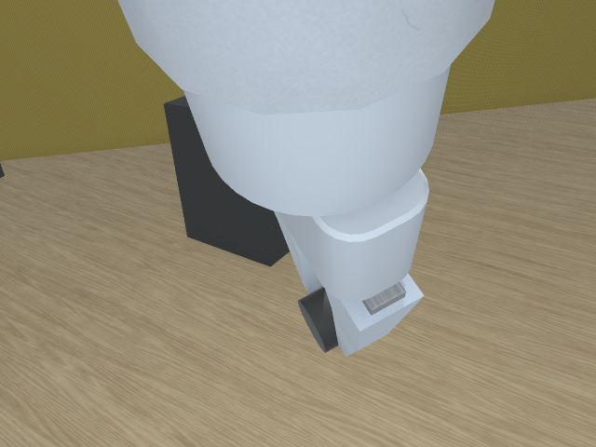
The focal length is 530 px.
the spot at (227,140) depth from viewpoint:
125 millimetres
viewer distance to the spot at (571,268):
1989 millimetres
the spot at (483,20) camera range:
105 millimetres
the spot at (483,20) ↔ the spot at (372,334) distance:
137 millimetres
